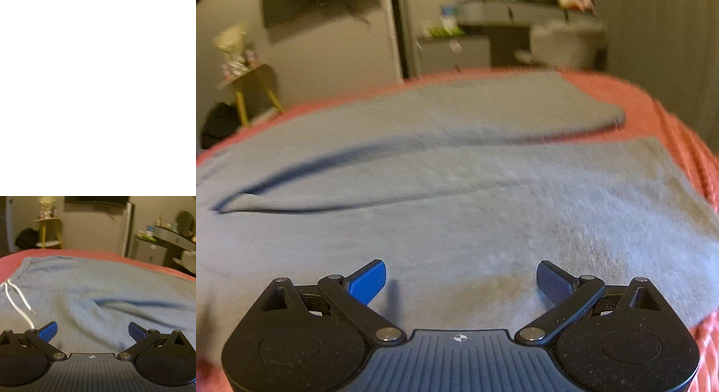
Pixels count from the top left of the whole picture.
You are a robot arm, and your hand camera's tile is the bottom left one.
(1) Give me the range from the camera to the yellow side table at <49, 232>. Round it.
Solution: around 167 cm
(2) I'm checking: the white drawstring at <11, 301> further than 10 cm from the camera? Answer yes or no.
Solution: yes
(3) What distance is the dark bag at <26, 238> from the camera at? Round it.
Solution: around 142 cm
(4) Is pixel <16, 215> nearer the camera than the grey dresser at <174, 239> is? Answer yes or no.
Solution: no
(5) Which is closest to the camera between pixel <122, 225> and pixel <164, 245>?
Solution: pixel <164, 245>
